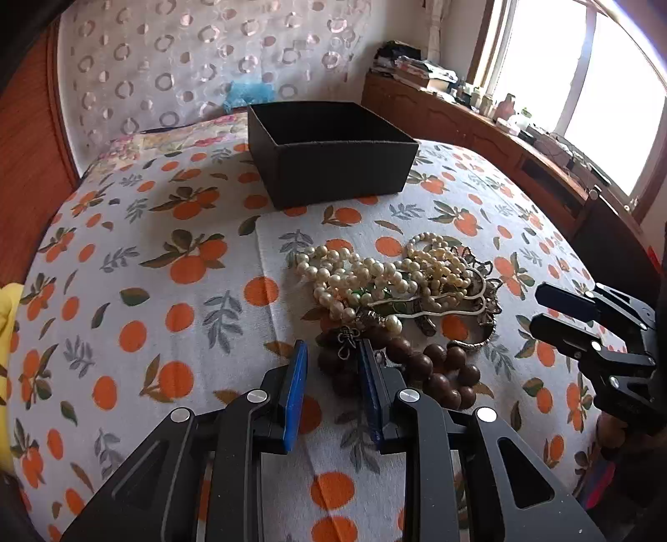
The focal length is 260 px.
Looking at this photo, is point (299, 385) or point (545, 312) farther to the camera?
point (545, 312)

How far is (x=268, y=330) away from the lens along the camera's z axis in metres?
0.14

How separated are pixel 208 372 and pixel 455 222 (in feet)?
0.77

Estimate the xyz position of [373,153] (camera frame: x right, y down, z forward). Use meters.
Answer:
(0.032, -0.103, 0.183)

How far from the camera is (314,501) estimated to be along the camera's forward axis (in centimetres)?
8.5

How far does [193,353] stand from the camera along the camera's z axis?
0.12 metres

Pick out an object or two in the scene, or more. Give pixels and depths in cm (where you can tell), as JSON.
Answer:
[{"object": "black box", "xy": [333, 154], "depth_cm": 17.0}, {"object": "bed", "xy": [146, 292], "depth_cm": 13.4}, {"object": "brown wooden beads", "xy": [433, 370]}]

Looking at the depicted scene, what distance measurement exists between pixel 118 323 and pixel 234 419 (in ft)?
0.39

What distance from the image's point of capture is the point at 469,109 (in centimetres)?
117.8

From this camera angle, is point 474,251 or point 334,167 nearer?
point 334,167

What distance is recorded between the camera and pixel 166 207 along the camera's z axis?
18.3 centimetres

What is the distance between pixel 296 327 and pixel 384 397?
72 millimetres

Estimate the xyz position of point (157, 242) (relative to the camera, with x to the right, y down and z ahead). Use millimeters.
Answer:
(-133, -32, 159)

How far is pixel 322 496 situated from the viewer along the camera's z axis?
0.287ft

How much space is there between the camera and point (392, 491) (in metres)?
0.09

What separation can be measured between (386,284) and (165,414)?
13.7cm

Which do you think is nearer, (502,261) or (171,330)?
(171,330)

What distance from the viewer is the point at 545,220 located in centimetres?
29.2
